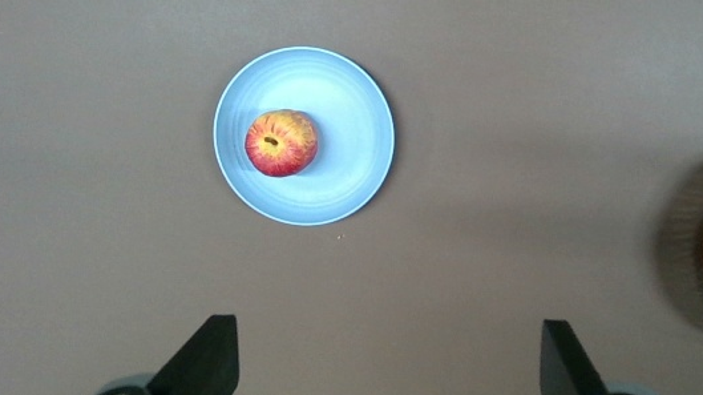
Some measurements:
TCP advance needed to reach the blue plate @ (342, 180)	43 centimeters
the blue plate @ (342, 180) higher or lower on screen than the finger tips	higher
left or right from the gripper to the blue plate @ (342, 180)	left
